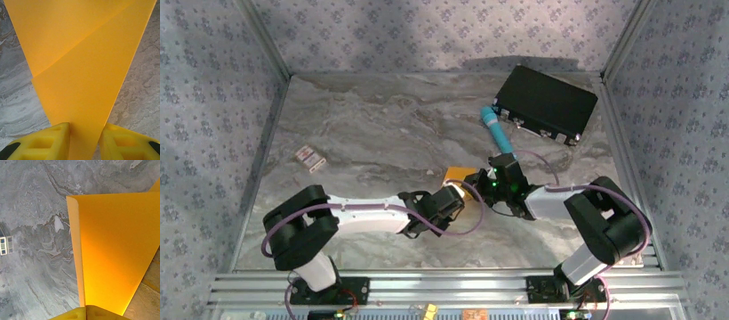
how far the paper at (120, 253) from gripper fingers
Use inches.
About 1.5 inches.

